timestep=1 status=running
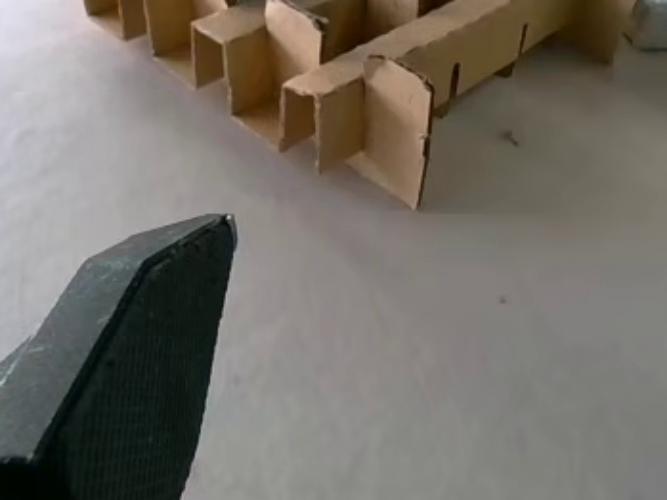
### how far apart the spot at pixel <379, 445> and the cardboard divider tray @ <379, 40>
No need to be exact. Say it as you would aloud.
Thirteen centimetres

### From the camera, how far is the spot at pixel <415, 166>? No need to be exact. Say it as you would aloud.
Twenty-three centimetres

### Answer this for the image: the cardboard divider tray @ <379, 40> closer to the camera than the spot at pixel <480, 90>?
Yes

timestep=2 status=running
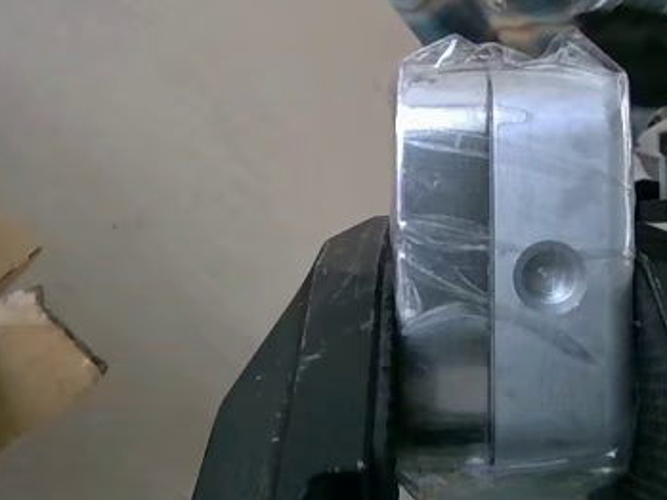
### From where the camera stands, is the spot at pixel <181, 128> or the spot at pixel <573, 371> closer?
The spot at pixel <573, 371>

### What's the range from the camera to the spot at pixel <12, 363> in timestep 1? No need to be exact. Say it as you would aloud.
Seven centimetres

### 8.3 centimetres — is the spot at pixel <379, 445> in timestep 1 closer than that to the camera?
No

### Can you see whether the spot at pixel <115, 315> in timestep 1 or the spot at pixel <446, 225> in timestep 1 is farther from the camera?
The spot at pixel <446, 225> in timestep 1

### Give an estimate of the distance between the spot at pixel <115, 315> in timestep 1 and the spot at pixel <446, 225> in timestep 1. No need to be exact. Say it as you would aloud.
Seventeen centimetres

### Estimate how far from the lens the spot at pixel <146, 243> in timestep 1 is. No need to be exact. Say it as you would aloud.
Nine centimetres

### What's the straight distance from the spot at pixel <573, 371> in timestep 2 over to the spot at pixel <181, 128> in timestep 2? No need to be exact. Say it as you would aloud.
Twenty-four centimetres

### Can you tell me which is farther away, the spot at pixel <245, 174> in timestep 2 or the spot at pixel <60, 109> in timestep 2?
The spot at pixel <245, 174> in timestep 2

